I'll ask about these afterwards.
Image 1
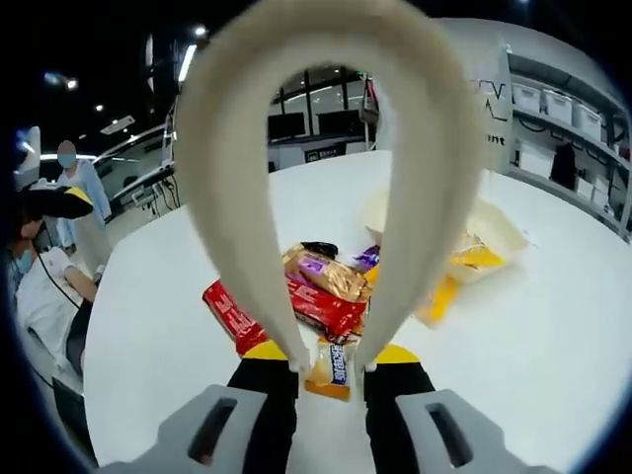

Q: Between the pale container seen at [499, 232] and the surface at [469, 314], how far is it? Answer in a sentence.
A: The segment joining the surface at [469, 314] and the pale container seen at [499, 232] has a length of 15.7 cm.
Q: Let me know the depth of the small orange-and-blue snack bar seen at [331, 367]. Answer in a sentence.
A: The depth at the small orange-and-blue snack bar seen at [331, 367] is 10.0 cm.
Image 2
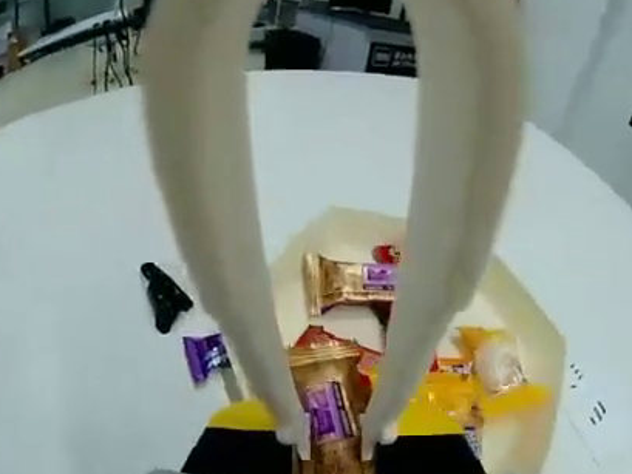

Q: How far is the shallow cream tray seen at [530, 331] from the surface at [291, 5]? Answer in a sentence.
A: The distance of the shallow cream tray seen at [530, 331] from the surface at [291, 5] is about 477.1 cm.
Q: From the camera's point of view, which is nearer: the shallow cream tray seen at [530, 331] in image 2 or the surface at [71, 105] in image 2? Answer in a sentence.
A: Of the shallow cream tray seen at [530, 331] in image 2 and the surface at [71, 105] in image 2, the one in front from the camera's view is the shallow cream tray seen at [530, 331] in image 2.
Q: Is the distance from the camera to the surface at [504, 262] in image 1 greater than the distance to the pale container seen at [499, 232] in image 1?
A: no
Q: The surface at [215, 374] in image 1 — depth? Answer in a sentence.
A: The distance between the camera and the surface at [215, 374] in image 1 comes out to 11.1 cm.
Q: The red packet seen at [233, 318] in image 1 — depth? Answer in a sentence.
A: From the lens, the red packet seen at [233, 318] in image 1 is about 14.3 cm away.
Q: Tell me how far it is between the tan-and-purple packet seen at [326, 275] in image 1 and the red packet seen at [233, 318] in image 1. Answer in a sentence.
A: The estimated distance from the red packet seen at [233, 318] in image 1 to the tan-and-purple packet seen at [326, 275] in image 1 is 8.5 cm.
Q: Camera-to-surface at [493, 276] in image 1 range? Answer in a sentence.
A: Relative to the camera, the surface at [493, 276] in image 1 sits at a depth of 16.6 cm.
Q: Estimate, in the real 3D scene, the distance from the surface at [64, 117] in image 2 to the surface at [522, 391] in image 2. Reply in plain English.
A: Straight-line distance, the surface at [64, 117] in image 2 to the surface at [522, 391] in image 2: 64.8 cm.
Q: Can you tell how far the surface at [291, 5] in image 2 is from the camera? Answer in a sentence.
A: The depth of the surface at [291, 5] in image 2 is 364.1 cm.
